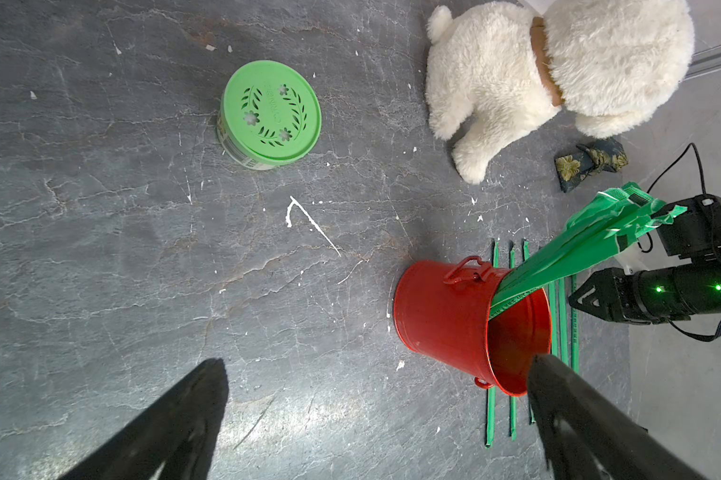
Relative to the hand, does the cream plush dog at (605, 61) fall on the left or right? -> Right, I think.
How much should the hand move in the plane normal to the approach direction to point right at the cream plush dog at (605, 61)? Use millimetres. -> It's 190 mm to the right and 65 mm up in the gripper's frame.
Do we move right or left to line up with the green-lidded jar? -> My answer: left.
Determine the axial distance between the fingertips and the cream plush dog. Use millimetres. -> The cream plush dog: 224 mm.
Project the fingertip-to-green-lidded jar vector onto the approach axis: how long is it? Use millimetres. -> Around 152 mm to go.
